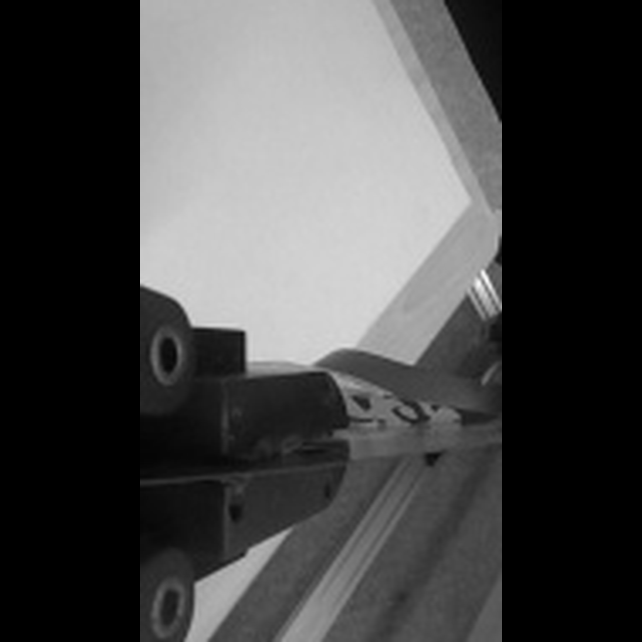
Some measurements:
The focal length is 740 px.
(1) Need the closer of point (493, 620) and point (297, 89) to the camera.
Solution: point (297, 89)
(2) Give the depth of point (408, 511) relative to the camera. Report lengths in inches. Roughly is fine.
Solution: 60
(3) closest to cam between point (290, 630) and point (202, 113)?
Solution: point (202, 113)
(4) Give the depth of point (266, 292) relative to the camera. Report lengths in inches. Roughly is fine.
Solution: 19
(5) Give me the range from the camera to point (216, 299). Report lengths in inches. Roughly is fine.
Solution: 18
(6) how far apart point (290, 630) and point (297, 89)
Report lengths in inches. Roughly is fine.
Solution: 42
